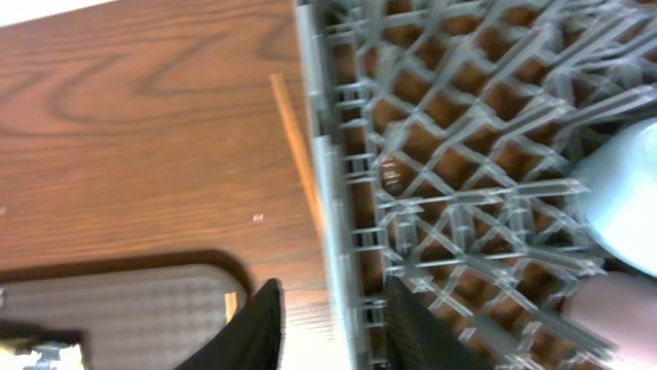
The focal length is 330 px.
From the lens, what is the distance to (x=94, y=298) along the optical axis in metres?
0.337

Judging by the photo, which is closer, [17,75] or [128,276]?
[128,276]

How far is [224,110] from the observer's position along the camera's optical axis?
338 millimetres

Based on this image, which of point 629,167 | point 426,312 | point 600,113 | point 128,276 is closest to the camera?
point 426,312

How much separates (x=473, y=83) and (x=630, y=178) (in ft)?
0.464

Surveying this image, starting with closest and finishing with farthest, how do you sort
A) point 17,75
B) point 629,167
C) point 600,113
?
point 629,167
point 600,113
point 17,75

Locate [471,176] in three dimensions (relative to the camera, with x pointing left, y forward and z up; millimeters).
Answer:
(-131, 297, 7)

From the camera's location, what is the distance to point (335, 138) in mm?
298

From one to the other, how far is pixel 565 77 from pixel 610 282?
17.3 centimetres

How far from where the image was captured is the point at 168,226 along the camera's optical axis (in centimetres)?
33.6

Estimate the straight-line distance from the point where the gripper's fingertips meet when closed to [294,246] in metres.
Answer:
0.229

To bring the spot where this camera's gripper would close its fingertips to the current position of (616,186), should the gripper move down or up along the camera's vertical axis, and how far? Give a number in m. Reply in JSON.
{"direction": "up", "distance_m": 0.033}

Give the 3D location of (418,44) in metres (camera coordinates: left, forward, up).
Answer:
(-0.086, 0.309, 0.129)

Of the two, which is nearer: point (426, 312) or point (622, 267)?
point (426, 312)

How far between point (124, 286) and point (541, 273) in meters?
0.395

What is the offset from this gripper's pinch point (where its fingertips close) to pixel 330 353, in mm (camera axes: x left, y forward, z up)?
(-4, 216, -124)

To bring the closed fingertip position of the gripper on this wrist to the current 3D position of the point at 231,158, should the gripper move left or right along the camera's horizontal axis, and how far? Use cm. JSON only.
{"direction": "left", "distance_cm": 9.4}

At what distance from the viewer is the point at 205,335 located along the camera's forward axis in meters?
0.323

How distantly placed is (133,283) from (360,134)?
270 mm

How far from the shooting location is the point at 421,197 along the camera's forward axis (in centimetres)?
30.2

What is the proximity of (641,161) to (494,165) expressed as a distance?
9.6 cm

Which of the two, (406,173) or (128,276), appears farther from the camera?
(128,276)

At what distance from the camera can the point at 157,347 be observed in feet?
1.074

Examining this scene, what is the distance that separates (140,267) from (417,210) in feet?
0.917

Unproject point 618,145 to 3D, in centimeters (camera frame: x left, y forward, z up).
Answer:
(-20.1, 22.6, 2.6)

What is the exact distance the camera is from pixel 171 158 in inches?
13.40

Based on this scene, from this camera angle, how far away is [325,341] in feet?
1.022
